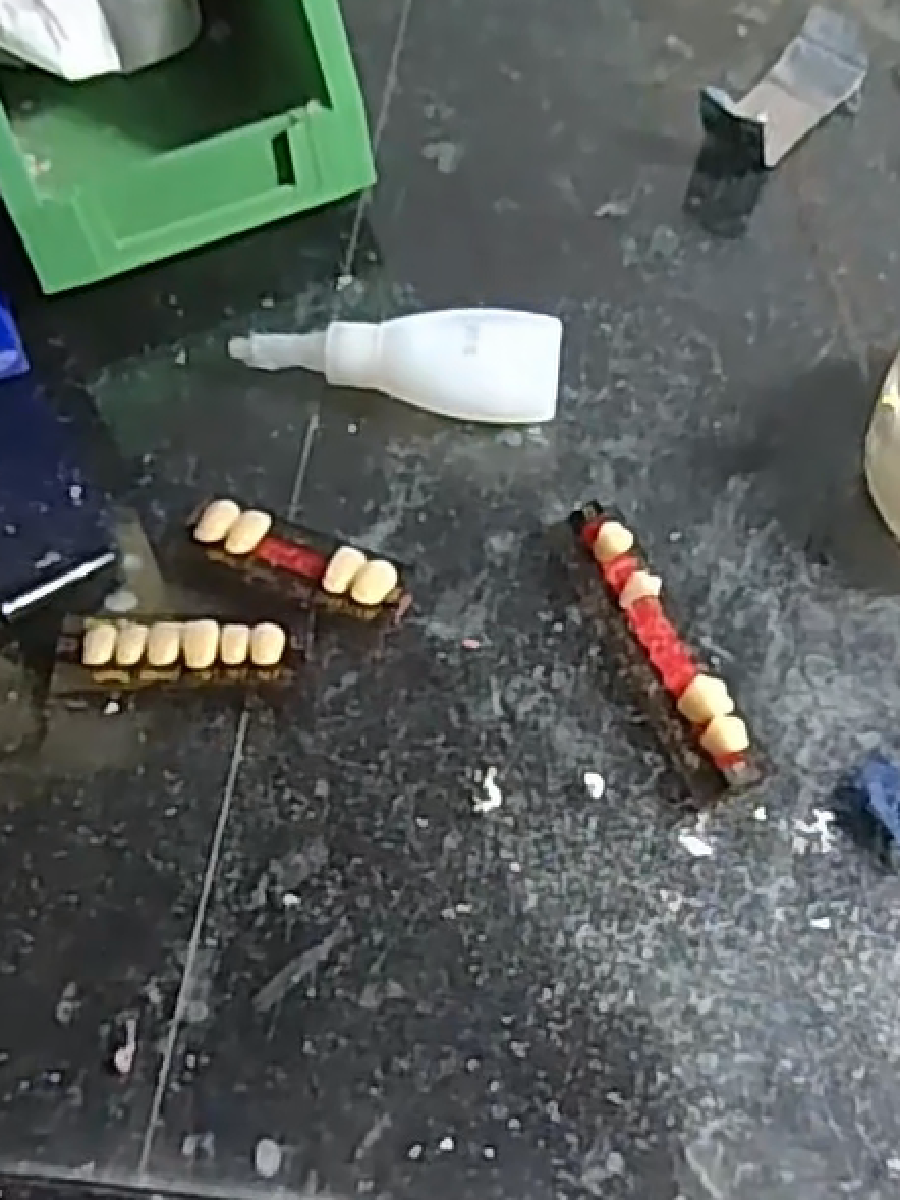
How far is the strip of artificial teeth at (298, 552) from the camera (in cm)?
31.6
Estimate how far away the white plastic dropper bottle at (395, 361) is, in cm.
34.0
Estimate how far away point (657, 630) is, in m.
0.298
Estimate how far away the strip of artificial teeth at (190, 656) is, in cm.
30.4
